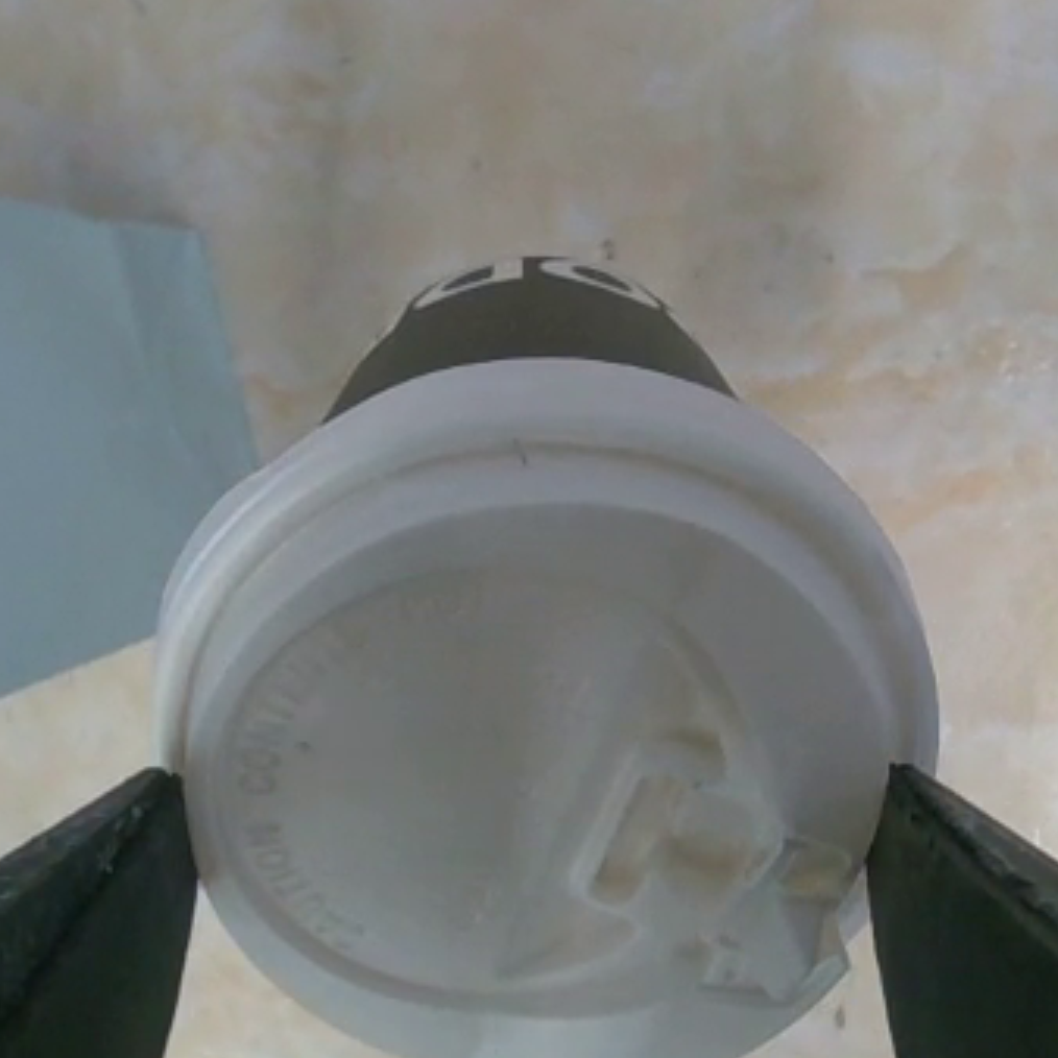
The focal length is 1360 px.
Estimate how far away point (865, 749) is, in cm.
13.8
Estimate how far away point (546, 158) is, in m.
0.375
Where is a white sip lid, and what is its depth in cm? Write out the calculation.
Position in the image: (543, 755)
Edge pixels: (282, 457), (822, 997)
Apparent size = sqrt((822 - 282)^2 + (997 - 457)^2) = 764 px
Real size ≈ 8.3 cm
Depth = focal length * real size / apparent size = 1360 * 8.3 / 764 = 14.8 cm
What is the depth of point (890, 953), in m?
0.139
